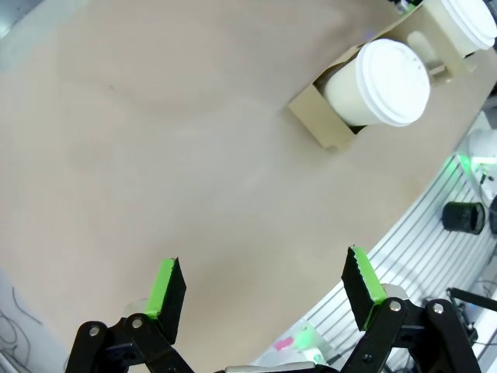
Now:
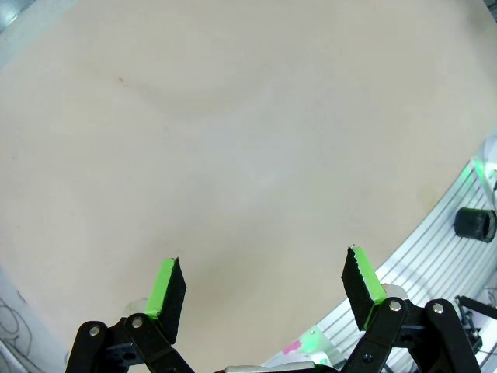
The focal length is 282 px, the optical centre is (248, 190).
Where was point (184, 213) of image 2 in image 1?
[174, 214]
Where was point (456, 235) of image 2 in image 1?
[444, 229]
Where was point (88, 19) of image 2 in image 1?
[78, 32]
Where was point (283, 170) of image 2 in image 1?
[266, 170]
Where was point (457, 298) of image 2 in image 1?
[448, 290]
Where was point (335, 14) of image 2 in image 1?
[314, 19]
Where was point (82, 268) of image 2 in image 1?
[78, 271]
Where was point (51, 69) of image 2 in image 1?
[44, 81]
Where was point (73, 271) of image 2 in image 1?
[70, 274]
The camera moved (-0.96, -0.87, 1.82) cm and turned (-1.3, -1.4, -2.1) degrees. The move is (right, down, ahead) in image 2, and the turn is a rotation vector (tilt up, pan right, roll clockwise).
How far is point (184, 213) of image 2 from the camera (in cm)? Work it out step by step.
Match in image 1: (174, 214)
Lens distortion: small
Corrected for the turn = (174, 214) rotated by (1.3, 1.4, 2.1) degrees = (181, 205)
Disparity in y = 205 - 213 = -8 px, too small to triangulate
Depth by eye ~ 34.6 cm
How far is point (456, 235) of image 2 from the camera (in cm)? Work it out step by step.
Match in image 1: (444, 229)
Lens distortion: too large to triangulate
Depth by eye ~ 59.7 cm
